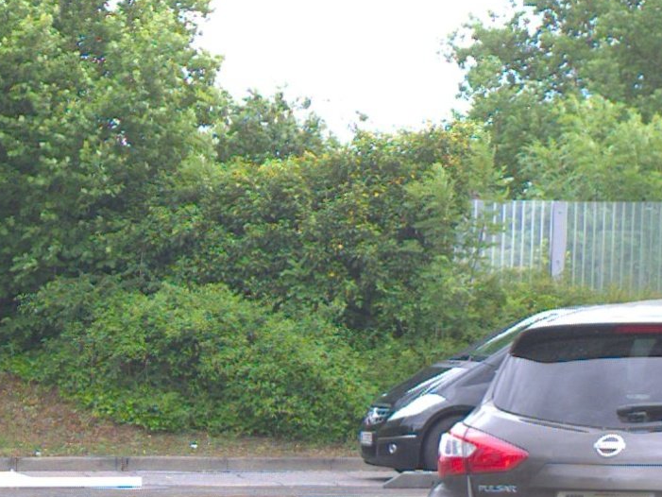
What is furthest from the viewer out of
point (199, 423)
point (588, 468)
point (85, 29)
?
point (85, 29)

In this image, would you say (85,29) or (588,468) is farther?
(85,29)

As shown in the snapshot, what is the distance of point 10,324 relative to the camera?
33.2 metres

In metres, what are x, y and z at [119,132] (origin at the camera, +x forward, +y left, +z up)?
(32.26, 2.10, 1.15)

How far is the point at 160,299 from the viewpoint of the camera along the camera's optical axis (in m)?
32.0

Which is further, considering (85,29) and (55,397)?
(85,29)

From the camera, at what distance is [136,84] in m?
32.5

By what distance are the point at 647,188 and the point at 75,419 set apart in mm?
7572

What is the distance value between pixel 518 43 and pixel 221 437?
139 ft

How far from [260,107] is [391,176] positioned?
9.57ft

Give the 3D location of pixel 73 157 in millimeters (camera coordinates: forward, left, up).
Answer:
(31968, 2548, 898)

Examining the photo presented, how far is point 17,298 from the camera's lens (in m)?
33.4

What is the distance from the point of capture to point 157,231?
3269cm

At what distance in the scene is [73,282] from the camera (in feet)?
108

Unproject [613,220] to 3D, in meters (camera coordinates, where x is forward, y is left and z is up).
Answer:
(35.40, -3.06, 0.30)

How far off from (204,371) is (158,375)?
471 mm

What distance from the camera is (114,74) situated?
107ft

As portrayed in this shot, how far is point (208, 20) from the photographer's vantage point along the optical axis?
3448cm

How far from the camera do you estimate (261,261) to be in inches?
1283

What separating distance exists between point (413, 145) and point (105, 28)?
343 centimetres

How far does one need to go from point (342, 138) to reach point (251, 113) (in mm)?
1021

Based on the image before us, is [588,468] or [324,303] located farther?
[324,303]

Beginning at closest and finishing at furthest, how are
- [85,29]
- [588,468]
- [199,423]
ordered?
[588,468]
[199,423]
[85,29]
